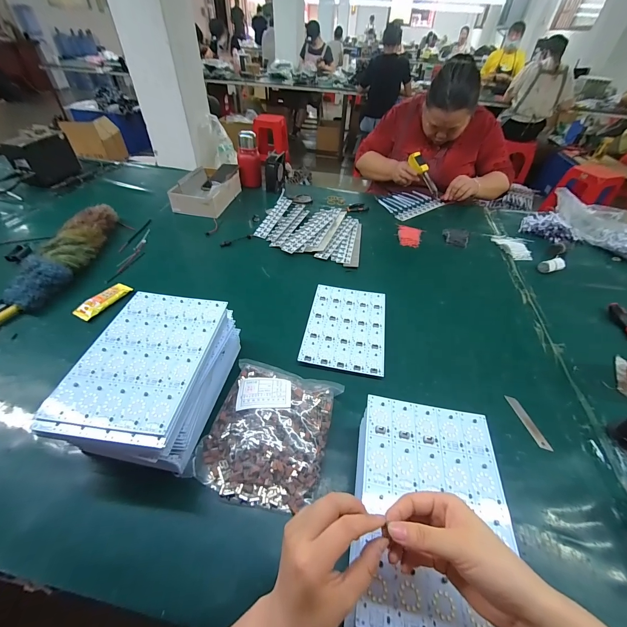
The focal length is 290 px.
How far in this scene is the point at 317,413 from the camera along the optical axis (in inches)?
18.22

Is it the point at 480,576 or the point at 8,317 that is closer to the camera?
the point at 480,576

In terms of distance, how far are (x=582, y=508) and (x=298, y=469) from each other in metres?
0.407

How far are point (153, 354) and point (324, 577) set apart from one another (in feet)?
1.151

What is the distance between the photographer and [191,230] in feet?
2.905

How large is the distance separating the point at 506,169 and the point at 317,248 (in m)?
0.879

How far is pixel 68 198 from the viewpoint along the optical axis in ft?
3.304

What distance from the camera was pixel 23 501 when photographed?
37.8 cm

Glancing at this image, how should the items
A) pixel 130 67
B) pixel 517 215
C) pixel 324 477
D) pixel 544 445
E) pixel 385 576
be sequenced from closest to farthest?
pixel 385 576 < pixel 324 477 < pixel 544 445 < pixel 517 215 < pixel 130 67

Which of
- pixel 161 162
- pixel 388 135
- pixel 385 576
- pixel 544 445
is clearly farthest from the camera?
pixel 161 162

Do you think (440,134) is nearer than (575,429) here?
No

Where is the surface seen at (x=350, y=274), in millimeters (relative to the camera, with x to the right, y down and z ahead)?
(98, -104, 767)

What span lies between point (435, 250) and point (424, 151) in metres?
0.522

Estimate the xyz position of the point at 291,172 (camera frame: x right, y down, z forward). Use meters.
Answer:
(-0.190, -1.232, 2.558)

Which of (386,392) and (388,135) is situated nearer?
(386,392)

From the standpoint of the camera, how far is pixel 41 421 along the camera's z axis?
0.354m

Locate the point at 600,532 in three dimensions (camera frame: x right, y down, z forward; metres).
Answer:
(0.386, 0.295, 0.392)

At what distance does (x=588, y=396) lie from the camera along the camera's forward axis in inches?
21.24

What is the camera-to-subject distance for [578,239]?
90.9 centimetres

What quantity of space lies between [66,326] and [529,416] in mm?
896

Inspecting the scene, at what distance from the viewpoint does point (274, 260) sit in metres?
0.803

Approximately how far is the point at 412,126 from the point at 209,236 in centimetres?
90.5

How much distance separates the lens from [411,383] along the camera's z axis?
21.43 inches
